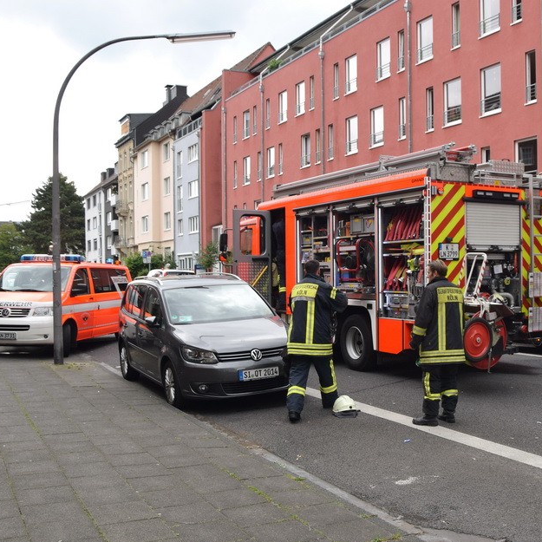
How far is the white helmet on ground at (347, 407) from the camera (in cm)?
827.3
